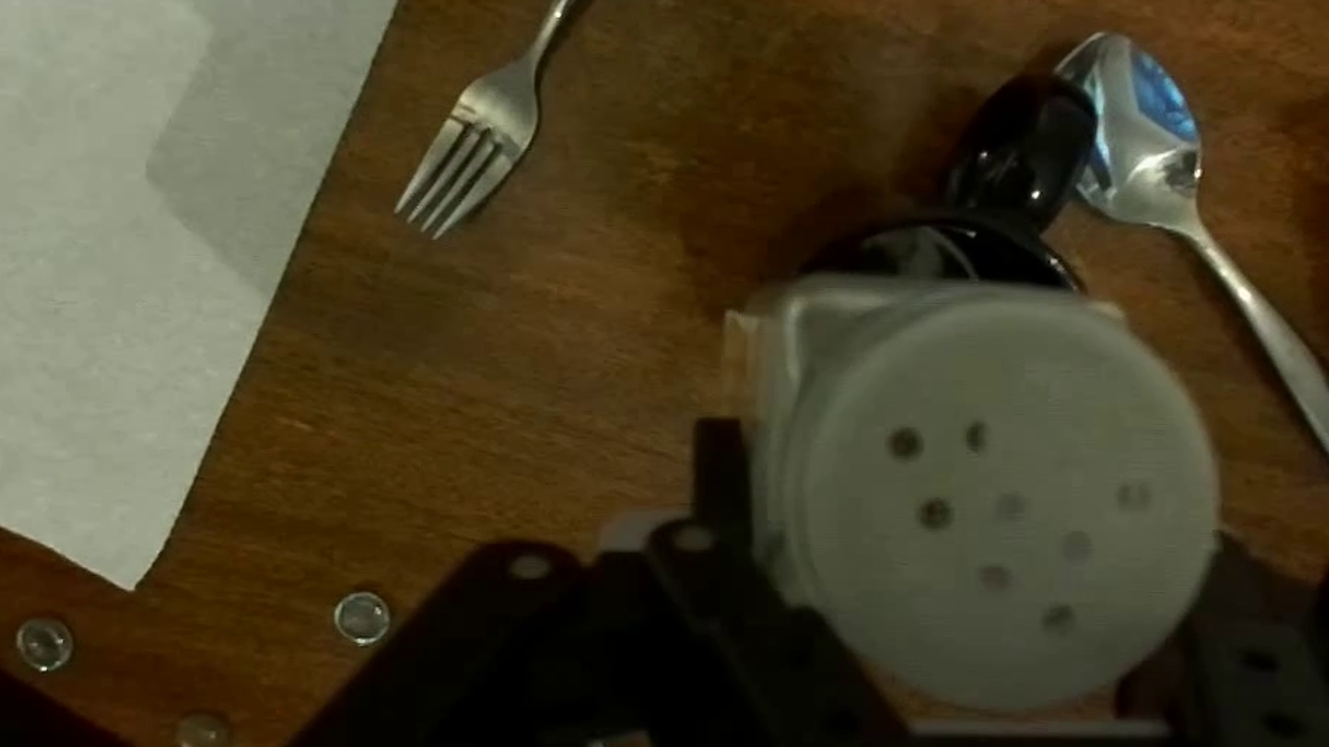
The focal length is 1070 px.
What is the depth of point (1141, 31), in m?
0.319
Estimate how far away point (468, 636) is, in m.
0.104
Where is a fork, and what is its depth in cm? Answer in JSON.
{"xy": [489, 132], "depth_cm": 32.8}
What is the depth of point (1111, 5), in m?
0.317
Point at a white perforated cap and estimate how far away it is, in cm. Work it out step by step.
Position in the image: (1002, 483)
Edge pixels: (782, 502), (1217, 502)
Size in the image = 1217 - 782 = 435 px
Physical size ≈ 4.9 cm
Distance from the camera = focal length · physical size / size in the image = 1070 · 4.9 / 435 = 12.1 cm
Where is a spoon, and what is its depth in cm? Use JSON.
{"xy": [1138, 183], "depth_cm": 31.5}
